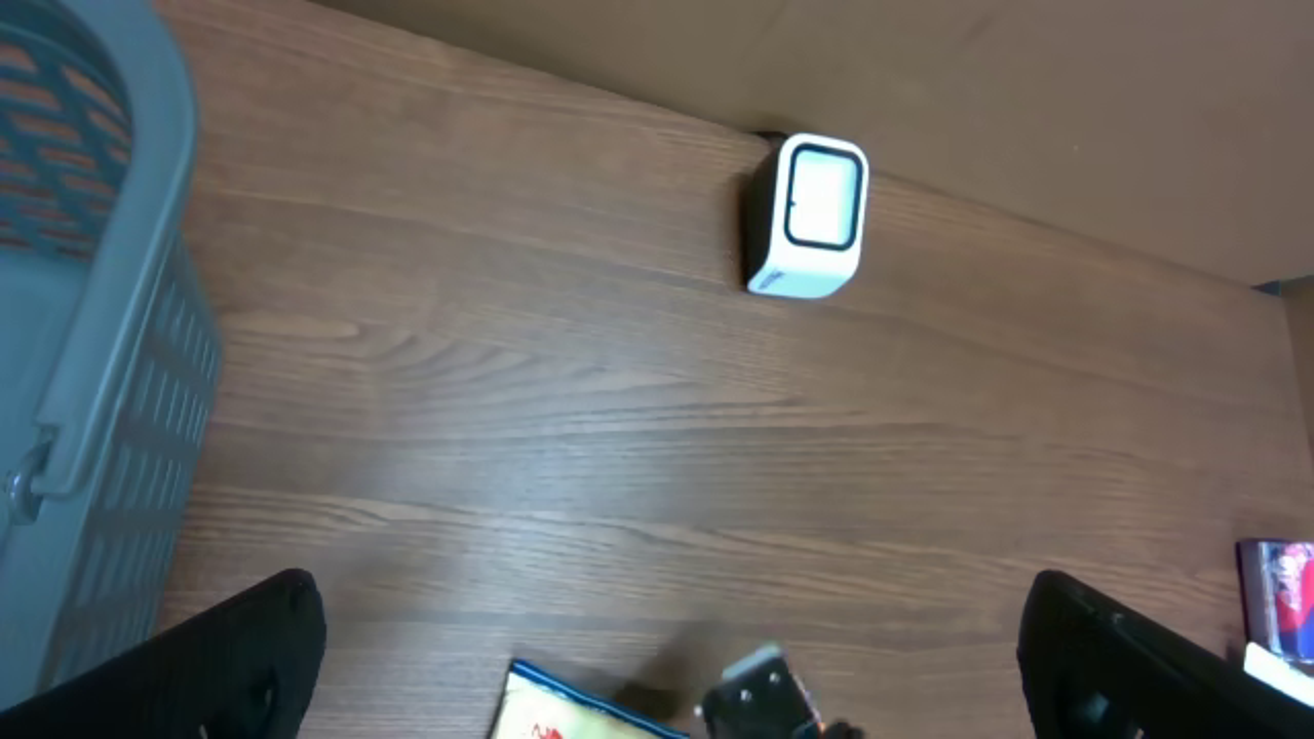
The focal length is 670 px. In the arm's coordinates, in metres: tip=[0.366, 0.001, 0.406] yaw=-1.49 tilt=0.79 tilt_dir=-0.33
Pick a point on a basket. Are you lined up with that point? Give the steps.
Basket: pixel (107, 321)
Spot straight below the gripper: (437, 552)
Error right in the picture ≈ -0.122 m
Error up in the picture ≈ 0.072 m
Picture right, in the arm's axes = (cos(yaw), sin(yaw)) = (cos(-1.49), sin(-1.49)) = (0.081, -0.997)
Picture up, in the arm's axes = (-sin(yaw), cos(yaw)) = (0.997, 0.081)
Move = error right × picture right + error up × picture up = -0.122 × (0.081, -0.997) + 0.072 × (0.997, 0.081) = (0.062, 0.127) m
New position = tip + move = (0.366, 0.001) + (0.062, 0.127) = (0.428, 0.128) m
Distance to move = √(0.062² + 0.127²) = 0.141 m
Lined up (within 0.02 m)? 0.141 ≥ 0.02, so no
